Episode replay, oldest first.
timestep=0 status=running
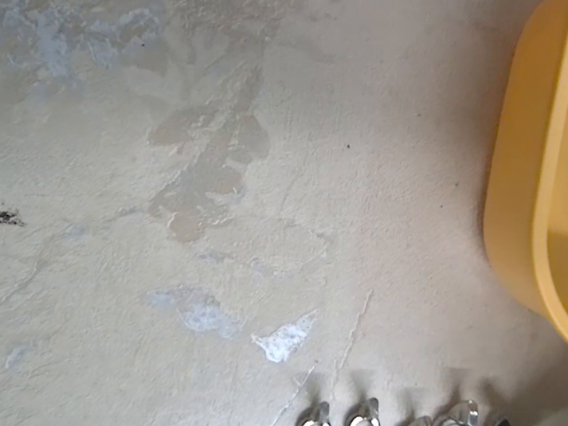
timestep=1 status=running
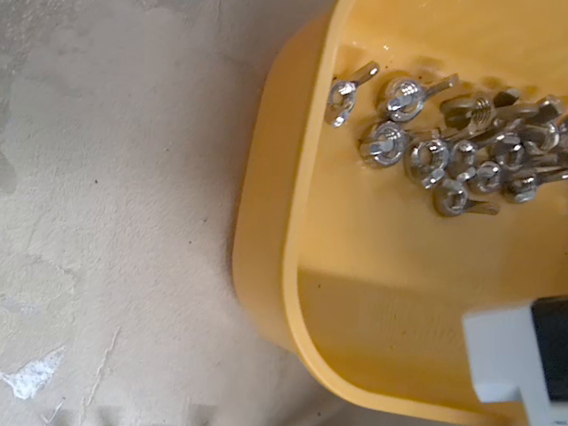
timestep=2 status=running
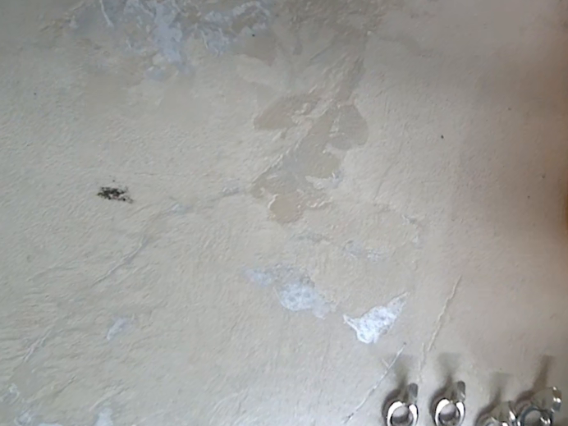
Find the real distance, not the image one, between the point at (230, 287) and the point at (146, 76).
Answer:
roughly 9.0 cm
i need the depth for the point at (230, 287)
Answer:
Looks like 25.3 cm.
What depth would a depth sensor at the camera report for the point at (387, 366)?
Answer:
That's 25.3 cm.
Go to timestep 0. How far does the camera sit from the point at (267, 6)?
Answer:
It's 23.7 cm away.
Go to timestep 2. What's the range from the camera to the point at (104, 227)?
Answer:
The point at (104, 227) sits about 25.3 cm away.
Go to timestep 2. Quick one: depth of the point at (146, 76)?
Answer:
It's 25.0 cm away.
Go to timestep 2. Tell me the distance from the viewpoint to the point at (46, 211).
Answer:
Roughly 25.3 cm.
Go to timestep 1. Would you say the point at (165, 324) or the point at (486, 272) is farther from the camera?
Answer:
The point at (486, 272), it's more distant.
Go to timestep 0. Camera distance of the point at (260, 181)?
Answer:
Around 23.7 cm.
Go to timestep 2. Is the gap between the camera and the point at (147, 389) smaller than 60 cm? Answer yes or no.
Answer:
yes
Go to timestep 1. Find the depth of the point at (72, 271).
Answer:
21.9 cm.
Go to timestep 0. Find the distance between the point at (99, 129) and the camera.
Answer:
I'd say 23.1 cm.
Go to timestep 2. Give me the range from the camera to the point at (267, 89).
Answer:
It's roughly 24.9 cm from the lens.
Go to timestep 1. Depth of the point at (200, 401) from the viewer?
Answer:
Roughly 24.9 cm from the viewpoint.
